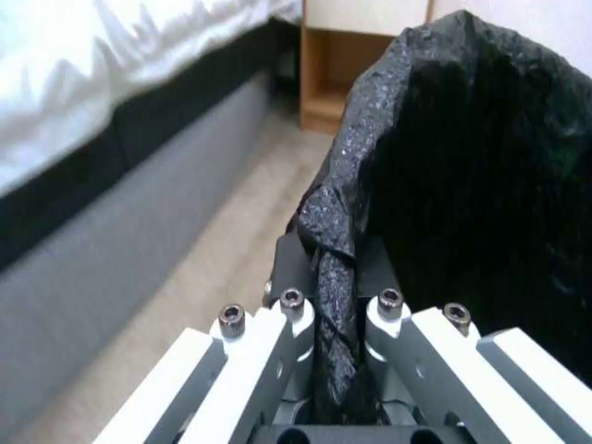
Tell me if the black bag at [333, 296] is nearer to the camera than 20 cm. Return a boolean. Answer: true
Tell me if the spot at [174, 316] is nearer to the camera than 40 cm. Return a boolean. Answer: false
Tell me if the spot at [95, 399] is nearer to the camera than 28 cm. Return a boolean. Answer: false
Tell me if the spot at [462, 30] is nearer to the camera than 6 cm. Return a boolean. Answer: false
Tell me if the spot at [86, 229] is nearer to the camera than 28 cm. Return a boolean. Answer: false
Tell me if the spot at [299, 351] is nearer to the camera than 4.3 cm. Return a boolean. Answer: false
